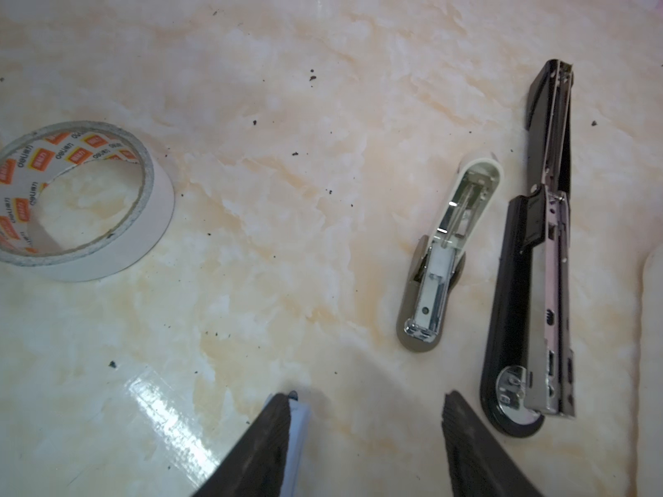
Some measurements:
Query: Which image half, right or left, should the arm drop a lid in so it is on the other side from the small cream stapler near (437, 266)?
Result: left
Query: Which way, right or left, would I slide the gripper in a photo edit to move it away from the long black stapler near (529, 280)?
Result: left
